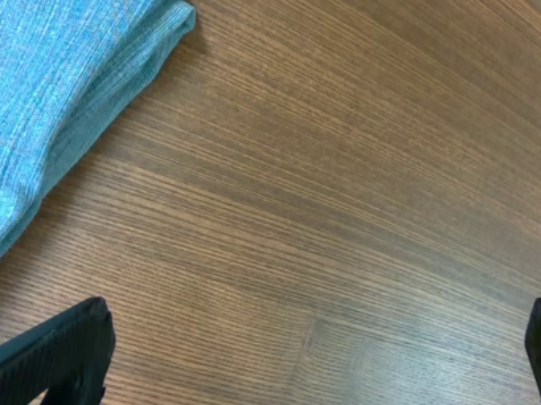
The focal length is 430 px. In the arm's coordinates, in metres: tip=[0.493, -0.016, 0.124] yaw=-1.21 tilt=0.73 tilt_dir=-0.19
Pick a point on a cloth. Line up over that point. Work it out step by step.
Cloth: pixel (48, 13)
Spot straight below the gripper: (207, 269)
Offset right in the picture ≈ -0.074 m
Offset up in the picture ≈ 0.103 m
Picture right, in the arm's axes = (cos(yaw), sin(yaw)) = (cos(-1.21), sin(-1.21)) = (0.353, -0.936)
Picture up, in the arm's axes = (-sin(yaw), cos(yaw)) = (0.936, 0.353)
Move = offset right · picture right + offset up · picture up = -0.074 · (0.353, -0.936) + 0.103 · (0.936, 0.353) = (0.070, 0.106) m
Goal = tip + move = (0.493, -0.016) + (0.070, 0.106) = (0.563, 0.090) m
Distance to move = √(0.070² + 0.106²) = 0.127 m
Lined up already (within 0.02 m)? 0.127 ≥ 0.02, so no
